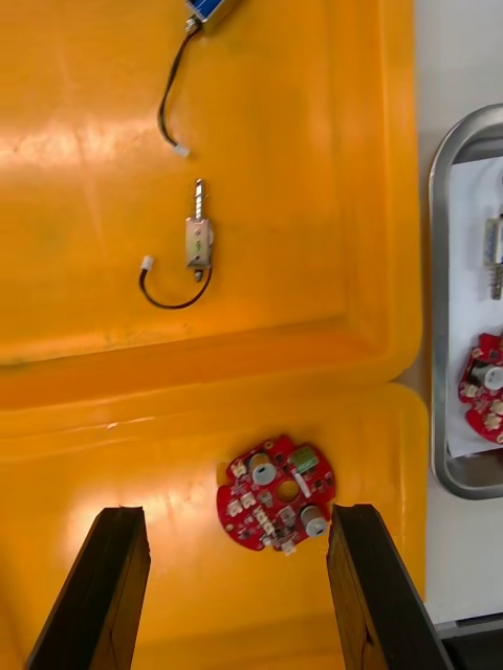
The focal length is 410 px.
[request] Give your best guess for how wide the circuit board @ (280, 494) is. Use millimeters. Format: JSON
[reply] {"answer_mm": 91}
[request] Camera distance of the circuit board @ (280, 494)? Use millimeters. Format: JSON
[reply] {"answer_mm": 309}
